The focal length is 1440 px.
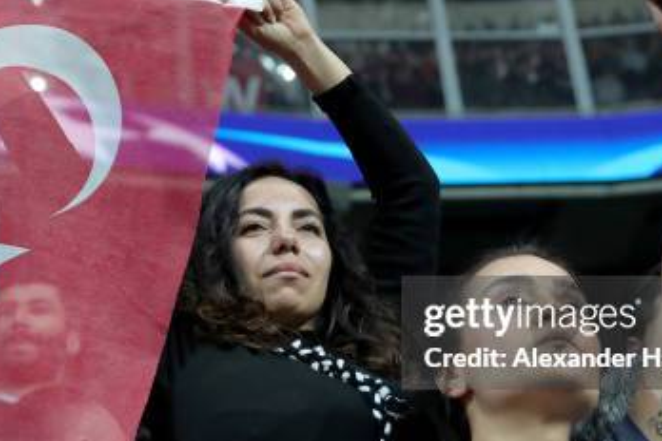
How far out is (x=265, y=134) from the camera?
8.42m

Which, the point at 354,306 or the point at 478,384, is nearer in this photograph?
the point at 478,384

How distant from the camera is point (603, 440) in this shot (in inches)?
71.4

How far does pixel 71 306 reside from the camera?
74.2 inches

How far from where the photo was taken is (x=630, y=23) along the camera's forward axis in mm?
10061

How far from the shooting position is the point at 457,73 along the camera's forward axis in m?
9.78

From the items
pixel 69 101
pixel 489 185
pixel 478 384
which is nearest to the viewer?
pixel 478 384

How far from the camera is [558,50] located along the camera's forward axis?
10.0 m

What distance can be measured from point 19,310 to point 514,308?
65 cm

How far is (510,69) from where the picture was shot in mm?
9849

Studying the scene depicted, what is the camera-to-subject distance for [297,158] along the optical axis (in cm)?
845

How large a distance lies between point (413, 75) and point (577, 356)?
26.6 feet

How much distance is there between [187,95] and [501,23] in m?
8.38

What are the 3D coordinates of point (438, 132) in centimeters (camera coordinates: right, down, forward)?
(67, -55, 894)

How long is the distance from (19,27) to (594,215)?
7.43 m

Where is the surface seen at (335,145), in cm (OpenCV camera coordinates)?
(3, -45, 862)

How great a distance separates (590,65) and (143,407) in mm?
8360

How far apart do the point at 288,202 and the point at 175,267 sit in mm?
302

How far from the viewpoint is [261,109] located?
8758 mm

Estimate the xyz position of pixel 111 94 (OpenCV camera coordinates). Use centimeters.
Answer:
(-32, -18, 206)

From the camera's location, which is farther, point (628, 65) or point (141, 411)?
point (628, 65)

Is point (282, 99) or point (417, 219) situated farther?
point (282, 99)

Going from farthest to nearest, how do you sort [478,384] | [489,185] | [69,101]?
1. [489,185]
2. [69,101]
3. [478,384]
